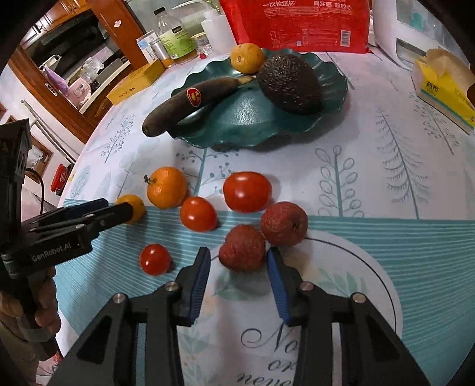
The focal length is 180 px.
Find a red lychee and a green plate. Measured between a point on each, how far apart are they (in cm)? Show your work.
Red lychee: at (242, 248), depth ≈ 10.9 cm
Green plate: at (246, 119), depth ≈ 18.4 cm
Gap across the image ≈ 12.0 cm
Depth gap = 18.4 - 10.9 = 7.5 cm
Distance = √(gap across the image² + depth gap²) = √(12.0² + 7.5²) = 14.2 cm
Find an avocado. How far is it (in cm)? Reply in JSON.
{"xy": [289, 83], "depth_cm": 13.4}
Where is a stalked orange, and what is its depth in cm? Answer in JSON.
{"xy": [166, 187], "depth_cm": 14.5}
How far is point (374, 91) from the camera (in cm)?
16.1
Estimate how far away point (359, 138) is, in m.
0.142
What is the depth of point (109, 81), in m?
0.882
